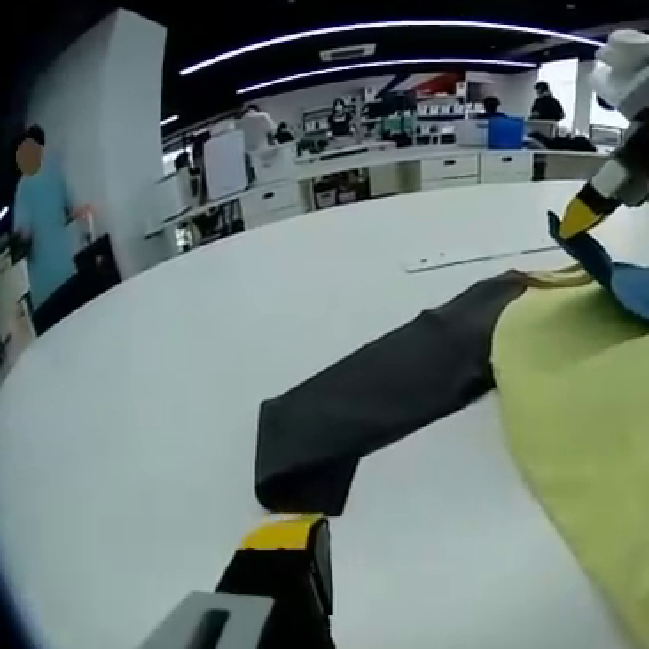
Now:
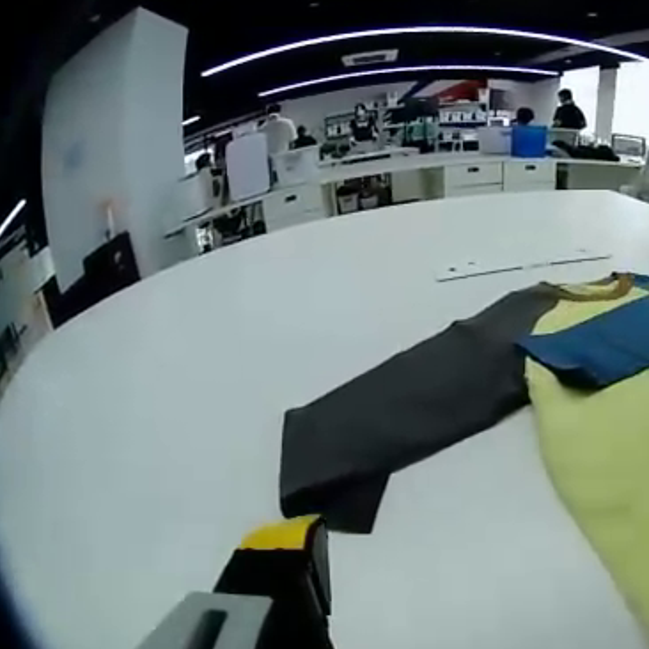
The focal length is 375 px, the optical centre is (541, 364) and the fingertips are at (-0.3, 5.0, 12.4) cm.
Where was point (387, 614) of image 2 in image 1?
[358, 595]
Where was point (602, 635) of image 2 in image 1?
[568, 615]
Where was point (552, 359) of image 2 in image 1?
[517, 343]
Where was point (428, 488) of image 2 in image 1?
[396, 472]
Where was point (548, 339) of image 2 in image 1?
[514, 325]
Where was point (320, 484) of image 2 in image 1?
[293, 470]
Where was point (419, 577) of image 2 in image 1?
[387, 557]
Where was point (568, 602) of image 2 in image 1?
[532, 580]
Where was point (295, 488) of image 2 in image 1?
[268, 475]
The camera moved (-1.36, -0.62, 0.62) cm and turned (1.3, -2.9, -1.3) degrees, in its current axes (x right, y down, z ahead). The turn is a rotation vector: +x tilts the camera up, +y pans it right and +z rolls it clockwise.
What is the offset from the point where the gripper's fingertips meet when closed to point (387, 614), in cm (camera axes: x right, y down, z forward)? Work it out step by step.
In image 1: (358, 595)
Lens distortion: too large to triangulate
Depth ≈ 15.4 cm
Right of the camera ≈ -8.2 cm
Down from the camera ≈ 13.3 cm
From the fingertips = (right, down, depth) - fingertips = (-8.2, 13.3, 15.4) - (-0.3, 5.0, 12.4) = (-7.9, 8.3, 3.0) cm
Is that point where the fingertips would close? no
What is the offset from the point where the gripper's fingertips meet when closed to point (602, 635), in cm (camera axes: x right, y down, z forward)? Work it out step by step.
In image 1: (568, 615)
Lens distortion: too large to triangulate
Depth ≈ 15.3 cm
Right of the camera ≈ 3.1 cm
Down from the camera ≈ 13.9 cm
From the fingertips = (right, down, depth) - fingertips = (3.1, 13.9, 15.3) - (-0.3, 5.0, 12.4) = (3.4, 8.9, 2.9) cm
Is that point where the fingertips would close? no
